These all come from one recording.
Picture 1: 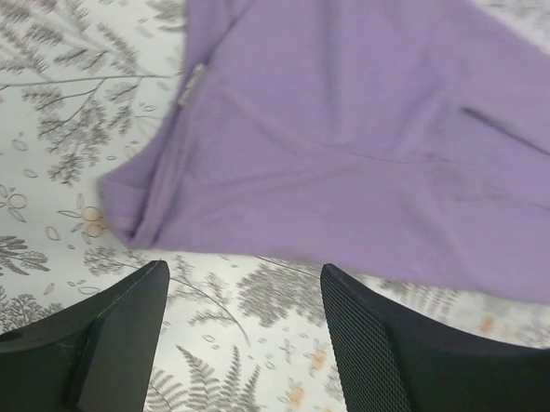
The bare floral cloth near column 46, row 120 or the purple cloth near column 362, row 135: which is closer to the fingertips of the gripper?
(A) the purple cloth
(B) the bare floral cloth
(B) the bare floral cloth
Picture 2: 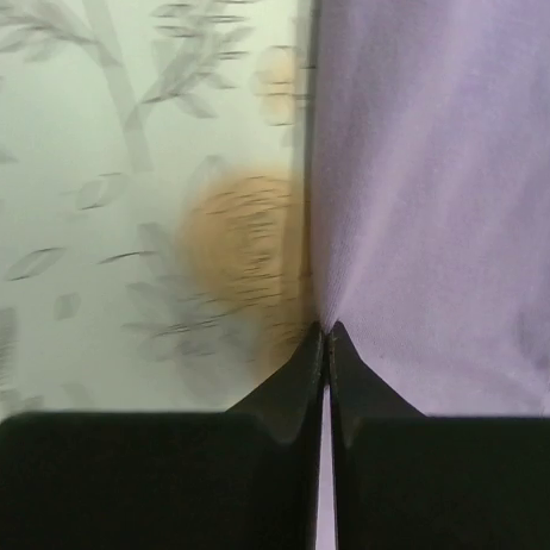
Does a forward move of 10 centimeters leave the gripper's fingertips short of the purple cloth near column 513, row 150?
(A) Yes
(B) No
(B) No
